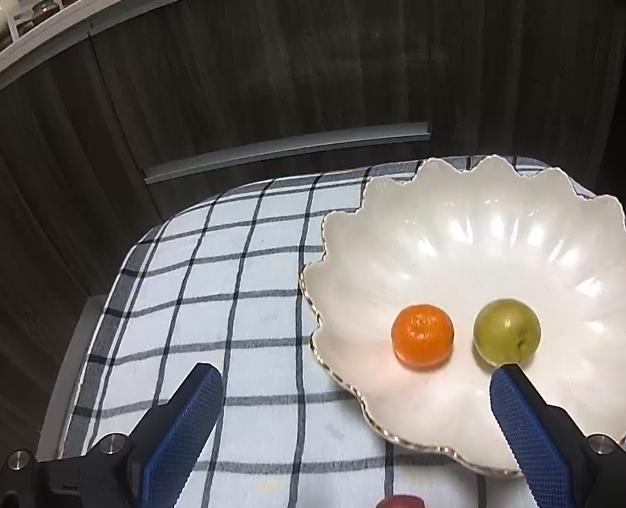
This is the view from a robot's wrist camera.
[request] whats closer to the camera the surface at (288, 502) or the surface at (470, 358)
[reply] surface at (288, 502)
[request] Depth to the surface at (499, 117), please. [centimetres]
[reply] 62.6
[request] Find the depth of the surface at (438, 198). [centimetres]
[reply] 33.4
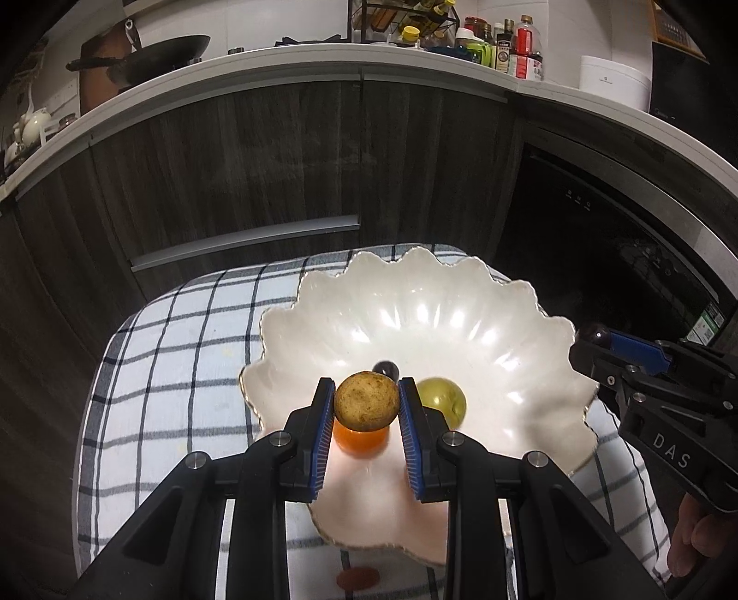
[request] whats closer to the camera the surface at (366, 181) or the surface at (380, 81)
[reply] surface at (380, 81)
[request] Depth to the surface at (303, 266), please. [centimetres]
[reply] 38.3
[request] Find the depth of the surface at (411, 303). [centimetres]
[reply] 30.4
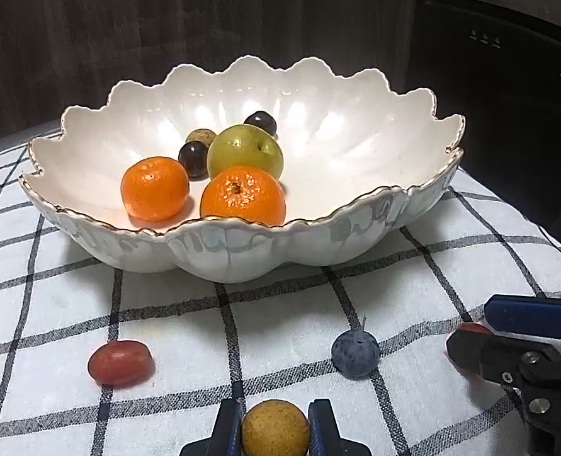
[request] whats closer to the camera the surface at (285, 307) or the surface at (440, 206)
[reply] surface at (285, 307)
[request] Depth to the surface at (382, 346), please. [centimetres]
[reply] 16.7
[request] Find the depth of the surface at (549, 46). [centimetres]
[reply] 41.0
